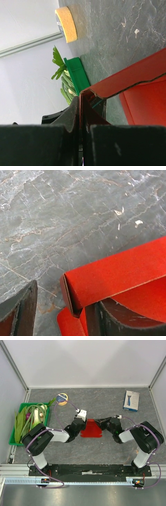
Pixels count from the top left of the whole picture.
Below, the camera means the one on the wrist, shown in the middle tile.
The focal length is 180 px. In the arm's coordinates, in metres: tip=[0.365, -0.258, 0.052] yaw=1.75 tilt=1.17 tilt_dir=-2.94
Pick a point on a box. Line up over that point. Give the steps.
Box: at (129, 268)
Where the gripper would land: (61, 292)
Gap right in the picture ≈ 0.045 m
Gap up in the picture ≈ 0.003 m
Picture right, in the arm's axes = (cos(yaw), sin(yaw)) = (cos(1.75), sin(1.75)) = (-0.178, 0.984)
Picture up, in the arm's axes = (-sin(yaw), cos(yaw)) = (-0.984, -0.178)
Move = gap right × picture right + gap up × picture up = 0.045 × (-0.178, 0.984) + 0.003 × (-0.984, -0.178) = (-0.011, 0.044) m
New position = tip + move = (0.365, -0.258) + (-0.011, 0.044) = (0.354, -0.214) m
Length of the move = √((-0.011)² + 0.044²) = 0.045 m
Lined up already (within 0.02 m)? 0.045 ≥ 0.02, so no
